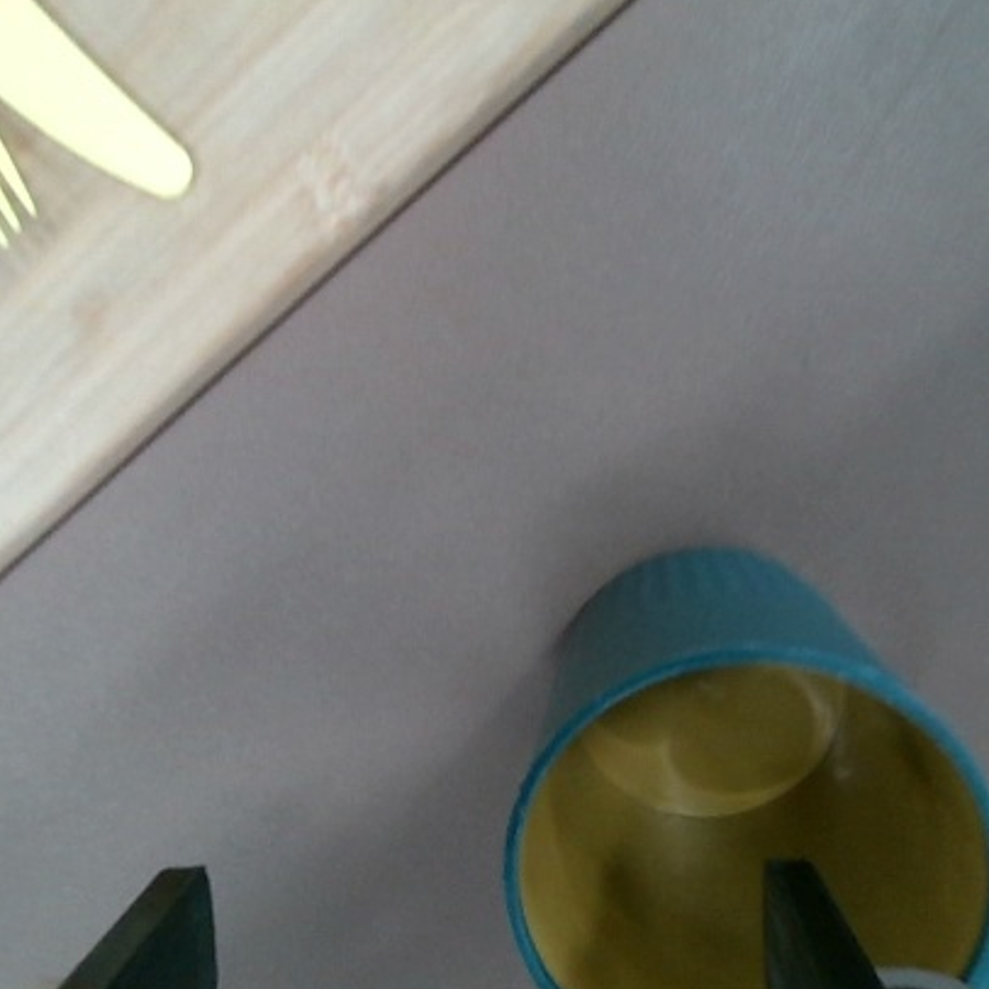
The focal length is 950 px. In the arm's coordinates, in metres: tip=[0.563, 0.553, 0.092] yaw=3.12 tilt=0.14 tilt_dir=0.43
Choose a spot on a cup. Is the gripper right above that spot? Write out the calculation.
Cup: at (727, 729)
Going straight down, the gripper lands at: (552, 700)
Gap right in the image ≈ 0.046 m
Gap up in the image ≈ -0.006 m
Image right, in the arm's axes = (cos(yaw), sin(yaw)) = (cos(3.12), sin(3.12)) = (-1.000, 0.022)
Image up, in the arm's axes = (-sin(yaw), cos(yaw)) = (-0.022, -1.000)
Move = gap right × image right + gap up × image up = 0.046 × (-1.000, 0.022) + (-0.006) × (-0.022, -1.000) = (-0.046, 0.007) m
New position = tip + move = (0.563, 0.553) + (-0.046, 0.007) = (0.517, 0.560) m
Length of the move = √((-0.046)² + 0.007²) = 0.047 m
Lined up (within 0.02 m)? 0.047 ≥ 0.02, so no
